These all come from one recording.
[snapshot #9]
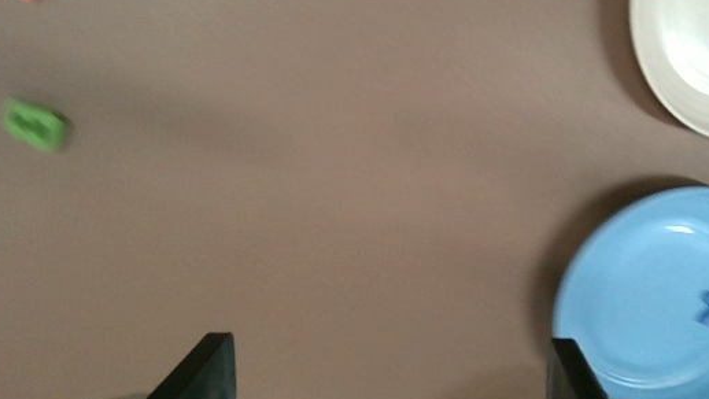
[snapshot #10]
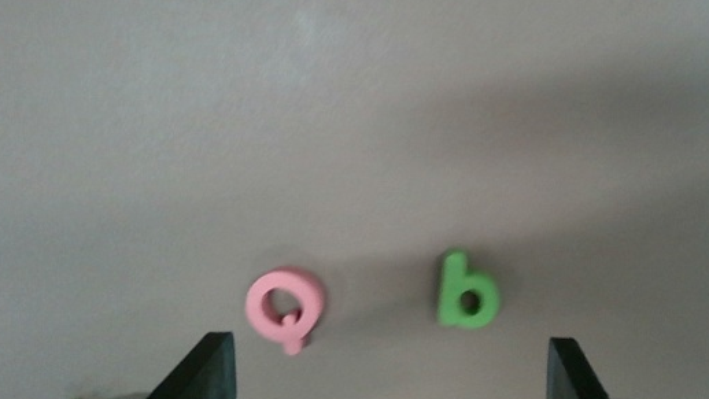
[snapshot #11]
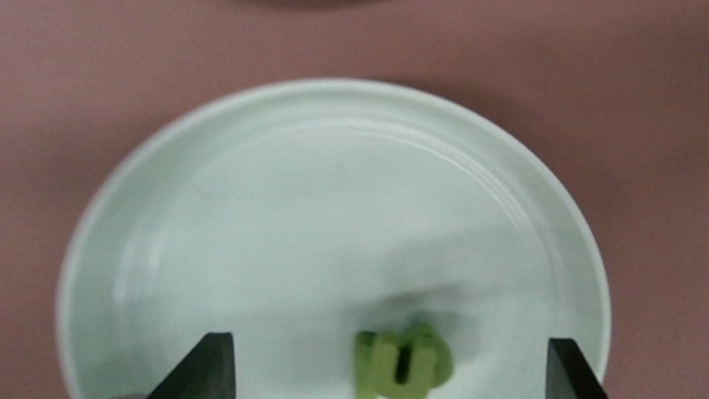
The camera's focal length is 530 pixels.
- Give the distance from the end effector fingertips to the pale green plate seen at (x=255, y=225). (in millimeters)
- The pale green plate seen at (x=255, y=225) sits 74 mm from the gripper's fingertips.
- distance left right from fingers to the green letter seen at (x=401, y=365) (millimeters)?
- Relative to the jaws, the side-to-side position of the green letter seen at (x=401, y=365) is 1 mm right.
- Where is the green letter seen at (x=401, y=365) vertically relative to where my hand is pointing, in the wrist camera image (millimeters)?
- In the wrist camera image, the vertical offset of the green letter seen at (x=401, y=365) from the gripper's pointing line is 19 mm down.
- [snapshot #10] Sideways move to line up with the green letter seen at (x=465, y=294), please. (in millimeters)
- Centering the tool tip on the green letter seen at (x=465, y=294) calls for a sideways translation of 28 mm right.
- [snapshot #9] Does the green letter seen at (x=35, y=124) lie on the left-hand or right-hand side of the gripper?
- With respect to the fingers, the green letter seen at (x=35, y=124) is located on the left.
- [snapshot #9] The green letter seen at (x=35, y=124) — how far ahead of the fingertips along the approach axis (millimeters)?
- Along where the gripper points, the separation between its tips and the green letter seen at (x=35, y=124) is 177 mm.
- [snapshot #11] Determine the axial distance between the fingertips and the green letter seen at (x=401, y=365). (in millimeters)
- In the gripper's forward direction, the gap from the tips to the green letter seen at (x=401, y=365) measures 37 mm.
